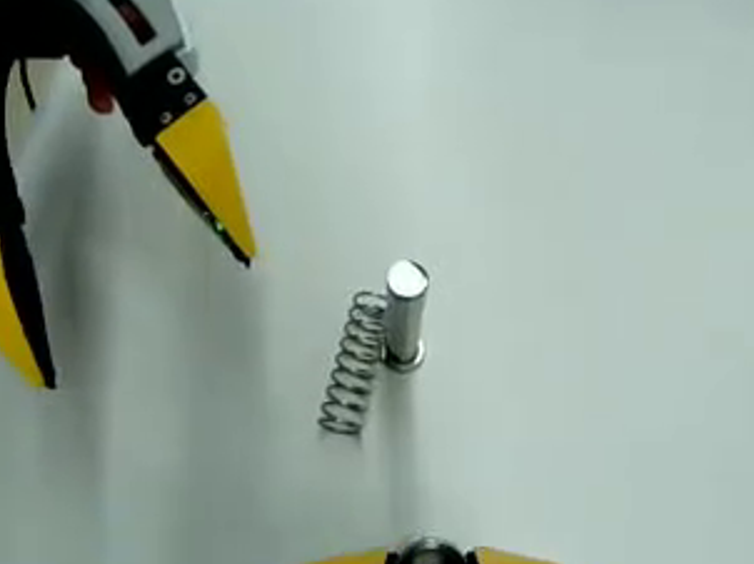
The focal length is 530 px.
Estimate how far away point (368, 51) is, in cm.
27.3
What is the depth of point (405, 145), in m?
0.24
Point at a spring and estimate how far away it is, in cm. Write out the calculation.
Pixel: (350, 388)
Edges: (337, 434), (375, 294)
Apparent span = √((375 − 337)² + (434 − 294)²) = 145 px
Actual span ≈ 5.4 cm
Depth = focal length × actual span / apparent span = 530 × 5.4 / 145 = 19.7 cm
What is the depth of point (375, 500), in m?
0.17
